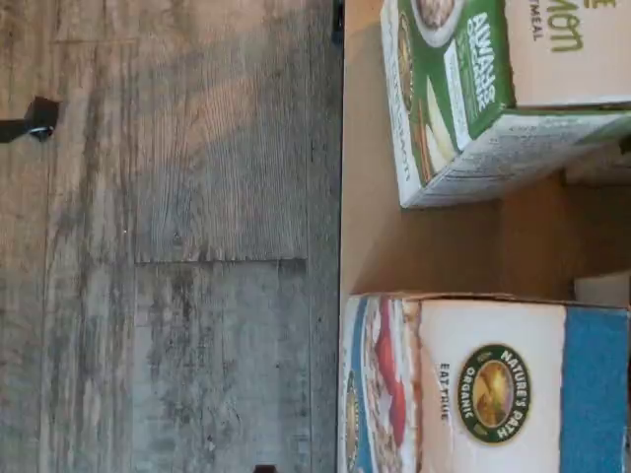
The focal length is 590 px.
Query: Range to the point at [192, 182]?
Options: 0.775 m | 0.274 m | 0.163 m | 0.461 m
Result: 0.461 m
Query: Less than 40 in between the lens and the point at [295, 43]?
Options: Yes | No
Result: Yes
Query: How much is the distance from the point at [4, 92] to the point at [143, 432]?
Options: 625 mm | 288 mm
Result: 288 mm
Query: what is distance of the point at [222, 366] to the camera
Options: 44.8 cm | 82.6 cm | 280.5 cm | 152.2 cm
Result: 44.8 cm
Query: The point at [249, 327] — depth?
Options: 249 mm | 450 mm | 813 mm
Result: 450 mm
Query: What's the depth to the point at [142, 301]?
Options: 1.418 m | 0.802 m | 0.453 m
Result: 0.453 m
